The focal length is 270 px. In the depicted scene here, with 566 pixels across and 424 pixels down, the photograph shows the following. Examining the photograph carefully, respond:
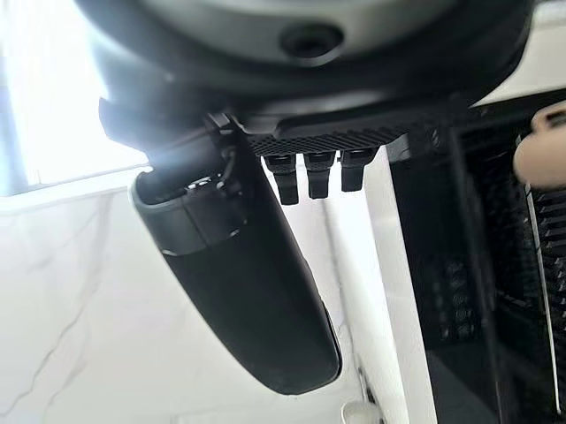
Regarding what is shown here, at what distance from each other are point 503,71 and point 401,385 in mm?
465

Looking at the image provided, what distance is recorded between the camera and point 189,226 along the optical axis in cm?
6.0

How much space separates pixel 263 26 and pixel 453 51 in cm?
3.2

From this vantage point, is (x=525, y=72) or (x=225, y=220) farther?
(x=525, y=72)

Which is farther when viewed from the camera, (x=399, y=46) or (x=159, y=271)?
(x=159, y=271)

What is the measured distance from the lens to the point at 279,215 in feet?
0.238

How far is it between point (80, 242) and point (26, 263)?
0.591ft

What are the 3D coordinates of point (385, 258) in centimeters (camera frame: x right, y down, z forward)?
(14.3, 5.0, 37.1)

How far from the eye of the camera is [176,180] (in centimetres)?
6.1

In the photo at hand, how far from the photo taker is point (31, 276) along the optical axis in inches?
32.35

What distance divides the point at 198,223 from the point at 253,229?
0.044 feet

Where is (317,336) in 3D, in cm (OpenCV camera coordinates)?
(1.1, 3.8, 8.8)

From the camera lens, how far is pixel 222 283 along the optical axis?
2.75 inches

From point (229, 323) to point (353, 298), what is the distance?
0.565m

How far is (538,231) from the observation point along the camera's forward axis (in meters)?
0.399

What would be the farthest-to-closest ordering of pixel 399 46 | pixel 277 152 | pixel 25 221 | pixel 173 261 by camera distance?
pixel 25 221
pixel 277 152
pixel 173 261
pixel 399 46

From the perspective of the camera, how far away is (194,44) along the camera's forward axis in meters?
0.044

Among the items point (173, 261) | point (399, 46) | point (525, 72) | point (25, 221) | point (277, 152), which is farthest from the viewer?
point (25, 221)

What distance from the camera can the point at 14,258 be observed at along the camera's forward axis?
816 mm

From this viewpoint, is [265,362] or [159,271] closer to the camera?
[265,362]

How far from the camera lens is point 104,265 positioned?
0.830 m

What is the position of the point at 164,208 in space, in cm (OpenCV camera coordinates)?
(-2.6, -0.3, 5.8)
